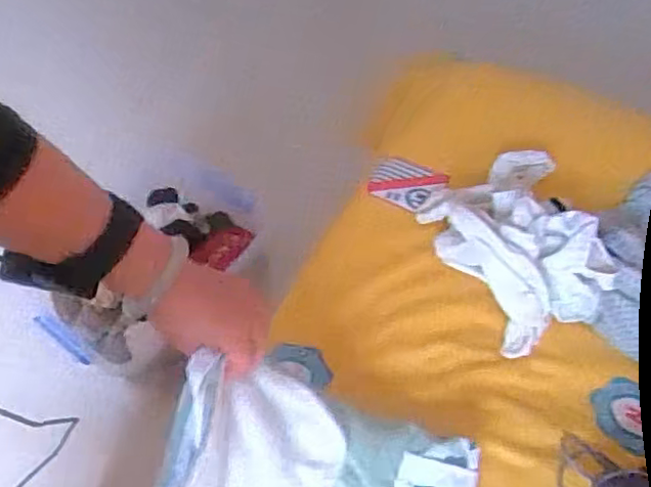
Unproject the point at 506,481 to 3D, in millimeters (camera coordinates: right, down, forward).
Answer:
(175, 230, 622)

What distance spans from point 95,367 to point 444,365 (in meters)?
0.583

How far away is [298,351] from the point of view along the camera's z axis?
68.2 centimetres

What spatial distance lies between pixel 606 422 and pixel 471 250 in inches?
8.83

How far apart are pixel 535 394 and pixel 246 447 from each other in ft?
1.013

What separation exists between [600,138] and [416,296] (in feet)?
1.517

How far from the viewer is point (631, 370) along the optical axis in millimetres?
699

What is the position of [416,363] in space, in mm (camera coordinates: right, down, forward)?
(96, 128, 683)

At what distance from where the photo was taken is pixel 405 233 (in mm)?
761

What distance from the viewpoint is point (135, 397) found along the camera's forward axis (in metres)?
1.017

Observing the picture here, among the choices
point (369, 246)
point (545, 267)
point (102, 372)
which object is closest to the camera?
point (545, 267)

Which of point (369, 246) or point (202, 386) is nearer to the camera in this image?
point (202, 386)

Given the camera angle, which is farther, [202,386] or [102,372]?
[102,372]

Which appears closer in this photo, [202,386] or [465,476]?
[202,386]

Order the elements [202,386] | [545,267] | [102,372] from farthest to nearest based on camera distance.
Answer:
[102,372] → [545,267] → [202,386]

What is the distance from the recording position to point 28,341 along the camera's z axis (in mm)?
974

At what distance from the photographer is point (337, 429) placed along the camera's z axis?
0.580 metres

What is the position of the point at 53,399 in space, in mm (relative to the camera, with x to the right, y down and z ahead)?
(-421, 242, 996)

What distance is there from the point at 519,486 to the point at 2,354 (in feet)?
2.492

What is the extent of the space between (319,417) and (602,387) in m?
0.317

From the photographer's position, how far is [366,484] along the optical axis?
0.581m

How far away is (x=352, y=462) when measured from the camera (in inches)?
22.88

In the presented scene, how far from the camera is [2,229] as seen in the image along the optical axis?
0.404 meters
